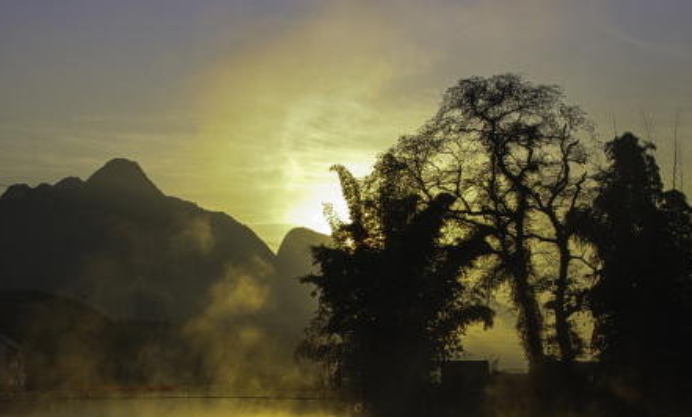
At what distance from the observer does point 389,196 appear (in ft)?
156

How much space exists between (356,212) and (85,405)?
104 ft

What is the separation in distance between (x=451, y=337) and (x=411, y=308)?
2.27m

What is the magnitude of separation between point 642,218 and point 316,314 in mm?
16355

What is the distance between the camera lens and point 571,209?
40.9 metres

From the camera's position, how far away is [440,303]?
46.1 metres

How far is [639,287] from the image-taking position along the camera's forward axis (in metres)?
37.8

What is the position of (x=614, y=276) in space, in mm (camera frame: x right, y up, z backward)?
(9612, -2546, -38346)

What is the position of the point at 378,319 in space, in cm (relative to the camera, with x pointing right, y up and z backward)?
(144, -502, -4642)

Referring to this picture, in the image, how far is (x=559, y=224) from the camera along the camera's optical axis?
41240 millimetres

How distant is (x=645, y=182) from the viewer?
3949cm

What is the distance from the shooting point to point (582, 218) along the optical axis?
40.1 meters

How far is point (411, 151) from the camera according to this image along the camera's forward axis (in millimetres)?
44319

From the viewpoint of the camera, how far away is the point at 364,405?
4678 cm

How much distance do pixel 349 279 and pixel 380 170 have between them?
5.18 meters

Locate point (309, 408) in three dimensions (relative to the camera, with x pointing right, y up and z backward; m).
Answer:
(-2.23, -12.35, -62.53)

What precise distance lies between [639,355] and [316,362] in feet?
52.7

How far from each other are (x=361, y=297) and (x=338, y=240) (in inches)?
165
